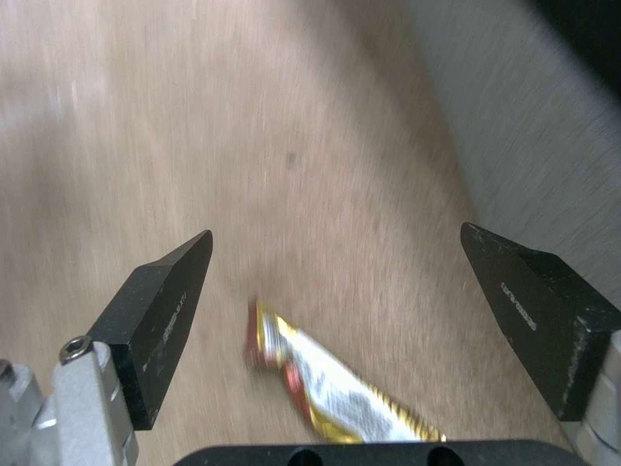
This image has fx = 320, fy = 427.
Please report how much more distance separates the camera from the point at (255,209) than from the point at (250,429). I need it in centimetres.
=> 6.3 centimeters.
How distant is the point at (147,200) from the point at (250,429)? I need it in centimetres.
=> 22.5 centimeters.
depth from camera for the point at (219,155)
I need it in centimetres.
=> 37.5 centimeters.
What depth does the camera see the point at (193,371) at? I need it in centimetres.
=> 31.0 centimeters.
